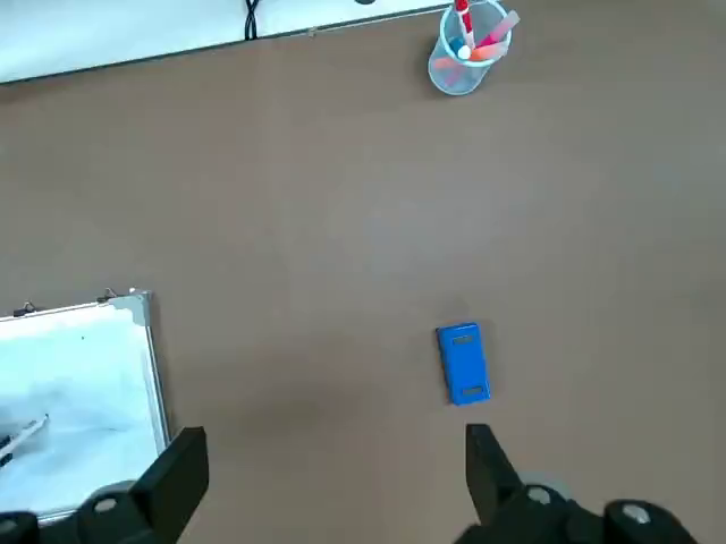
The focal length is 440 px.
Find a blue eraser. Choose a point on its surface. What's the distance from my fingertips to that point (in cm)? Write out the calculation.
Where the fingertips would meet: at (340, 427), depth ≈ 15.6 cm
Blue eraser: at (459, 340), depth ≈ 60.0 cm
Forward = object depth − fingertip depth = 60.0 − 15.6 = 44.4 cm
Right of the fingertips ≈ 13.9 cm
Down from the fingertips ≈ 3.6 cm
Distance = √(forward² + right² + down²) = √(44.4² + 13.9² + 3.6²) = 46.7 cm
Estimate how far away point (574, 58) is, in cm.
63.5
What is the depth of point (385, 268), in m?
0.63
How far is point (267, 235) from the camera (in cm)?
62.9
